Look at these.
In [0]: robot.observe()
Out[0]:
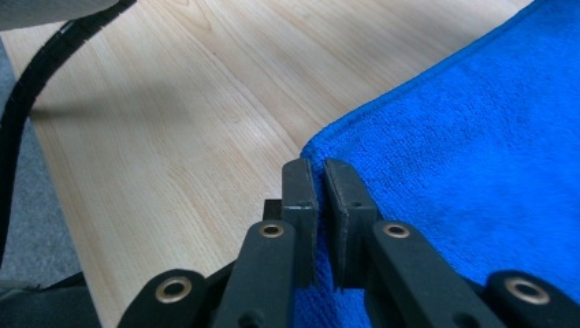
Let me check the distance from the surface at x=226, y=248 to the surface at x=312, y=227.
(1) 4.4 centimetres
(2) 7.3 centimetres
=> (2) 7.3 centimetres
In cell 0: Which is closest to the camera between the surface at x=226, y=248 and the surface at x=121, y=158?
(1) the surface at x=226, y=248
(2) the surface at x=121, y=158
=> (1) the surface at x=226, y=248
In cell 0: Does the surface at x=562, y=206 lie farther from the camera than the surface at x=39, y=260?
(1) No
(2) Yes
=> (1) No
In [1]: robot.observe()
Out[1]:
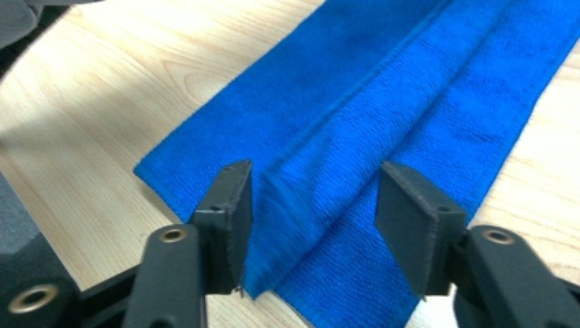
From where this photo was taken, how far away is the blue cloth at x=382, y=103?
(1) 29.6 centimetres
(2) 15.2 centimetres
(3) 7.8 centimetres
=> (2) 15.2 centimetres
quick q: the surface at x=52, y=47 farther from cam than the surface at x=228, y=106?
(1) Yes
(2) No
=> (1) Yes
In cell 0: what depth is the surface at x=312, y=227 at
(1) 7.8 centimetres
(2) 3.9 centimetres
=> (1) 7.8 centimetres
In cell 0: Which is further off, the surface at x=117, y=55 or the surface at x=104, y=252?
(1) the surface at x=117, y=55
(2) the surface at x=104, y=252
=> (1) the surface at x=117, y=55
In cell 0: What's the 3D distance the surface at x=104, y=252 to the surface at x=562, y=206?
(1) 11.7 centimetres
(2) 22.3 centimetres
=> (2) 22.3 centimetres
